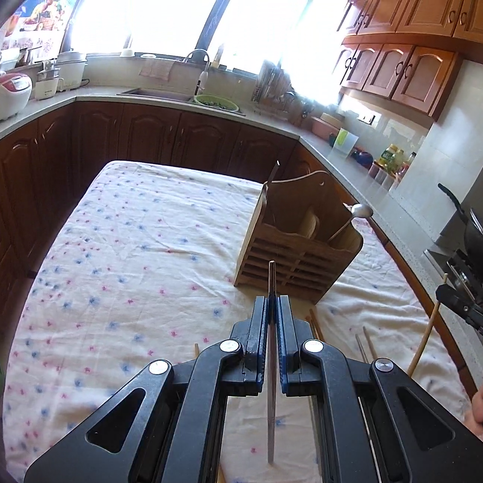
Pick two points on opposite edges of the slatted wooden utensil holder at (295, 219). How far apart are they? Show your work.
Actual size ≈ 18.8 cm
Edges: (290, 295), (317, 171)
Size in pixels = √((317 − 290)² + (295 − 171)²) = 127 px
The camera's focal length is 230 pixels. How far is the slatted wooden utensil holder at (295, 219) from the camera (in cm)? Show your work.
Depth = focal length × actual size ÷ size in pixels = 230 × 18.8 ÷ 127 = 34.0 cm
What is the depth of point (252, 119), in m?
1.21
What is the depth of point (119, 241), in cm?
30.5
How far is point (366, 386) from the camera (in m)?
0.06
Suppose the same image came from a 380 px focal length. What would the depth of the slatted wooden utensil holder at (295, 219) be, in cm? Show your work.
Depth = focal length × actual size ÷ size in pixels = 380 × 18.8 ÷ 127 = 56.3 cm
